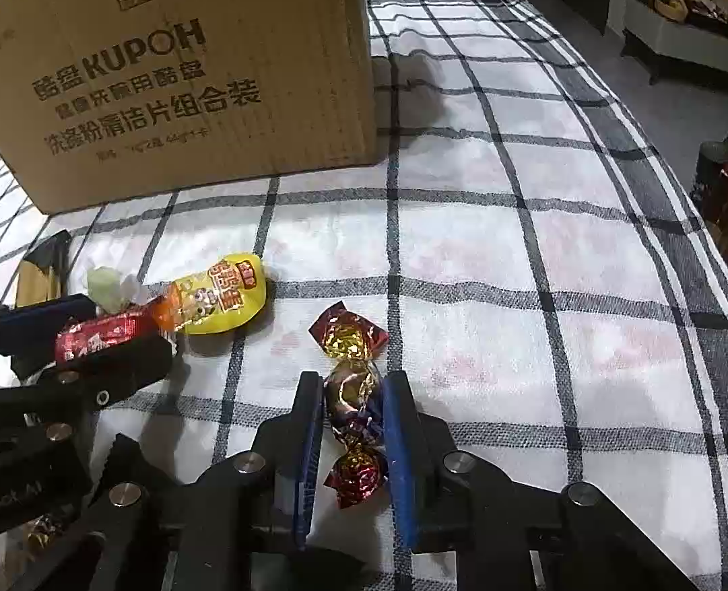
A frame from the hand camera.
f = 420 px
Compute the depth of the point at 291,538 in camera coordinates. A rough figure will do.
7 cm, roughly.

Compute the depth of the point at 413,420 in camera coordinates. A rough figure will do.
10 cm, roughly.

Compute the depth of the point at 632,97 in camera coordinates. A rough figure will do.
148 cm, roughly.

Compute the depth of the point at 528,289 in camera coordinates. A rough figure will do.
15 cm, roughly.

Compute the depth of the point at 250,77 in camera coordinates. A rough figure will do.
16 cm, roughly.

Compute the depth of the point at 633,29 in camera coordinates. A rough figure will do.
152 cm, roughly.

